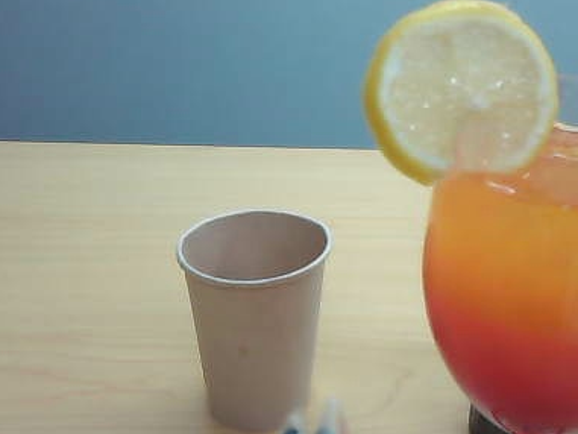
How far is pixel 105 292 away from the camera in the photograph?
48.6cm

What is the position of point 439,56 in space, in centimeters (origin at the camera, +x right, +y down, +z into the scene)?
(3.9, -4.2, 17.7)

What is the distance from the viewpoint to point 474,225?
17.7 centimetres

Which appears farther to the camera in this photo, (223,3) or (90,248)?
(223,3)

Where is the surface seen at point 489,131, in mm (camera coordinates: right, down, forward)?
(53, -23, 177)

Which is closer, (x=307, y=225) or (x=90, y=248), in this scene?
(x=307, y=225)

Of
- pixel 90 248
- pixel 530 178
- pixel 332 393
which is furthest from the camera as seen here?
pixel 90 248

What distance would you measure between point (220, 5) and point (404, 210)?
0.28 meters

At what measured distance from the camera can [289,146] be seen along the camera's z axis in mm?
740

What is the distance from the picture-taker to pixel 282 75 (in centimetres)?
70.8

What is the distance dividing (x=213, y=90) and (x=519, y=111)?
57.0cm

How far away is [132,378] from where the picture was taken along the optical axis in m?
0.40

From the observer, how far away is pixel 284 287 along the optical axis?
31.9 centimetres

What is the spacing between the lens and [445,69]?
17.7cm

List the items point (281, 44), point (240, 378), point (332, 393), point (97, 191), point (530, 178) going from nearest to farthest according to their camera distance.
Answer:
point (530, 178)
point (240, 378)
point (332, 393)
point (97, 191)
point (281, 44)

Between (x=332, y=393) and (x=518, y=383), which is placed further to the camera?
(x=332, y=393)

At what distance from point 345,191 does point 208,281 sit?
33.3 centimetres

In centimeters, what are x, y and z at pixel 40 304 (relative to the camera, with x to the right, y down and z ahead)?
(-15.9, 5.6, 47.4)

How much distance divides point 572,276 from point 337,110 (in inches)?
22.50

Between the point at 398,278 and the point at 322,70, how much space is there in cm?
29.1

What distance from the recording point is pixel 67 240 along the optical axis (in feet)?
1.82

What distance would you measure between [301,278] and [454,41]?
16.8 cm

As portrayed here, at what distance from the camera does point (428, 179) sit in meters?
0.18
